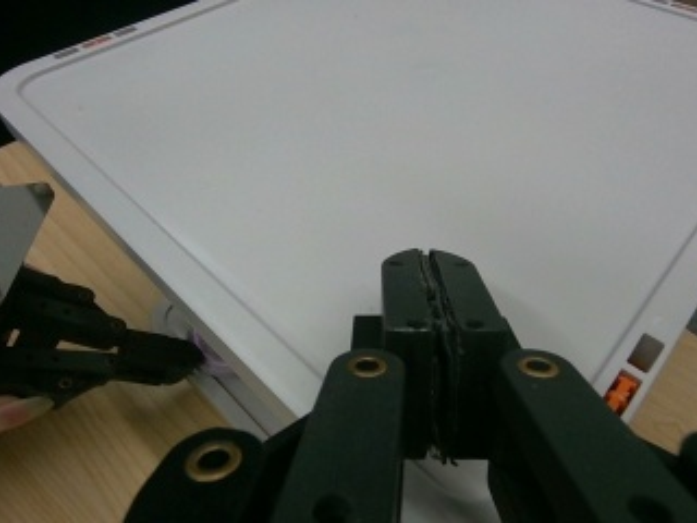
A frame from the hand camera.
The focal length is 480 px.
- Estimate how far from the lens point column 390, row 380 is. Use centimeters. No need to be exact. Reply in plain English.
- Its depth is about 7 cm.
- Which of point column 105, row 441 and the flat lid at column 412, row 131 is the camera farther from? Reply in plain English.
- Point column 105, row 441 is the more distant one.
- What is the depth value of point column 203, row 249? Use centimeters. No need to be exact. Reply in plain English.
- Approximately 13 cm.
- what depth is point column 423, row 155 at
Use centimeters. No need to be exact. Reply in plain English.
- 15 cm or so.
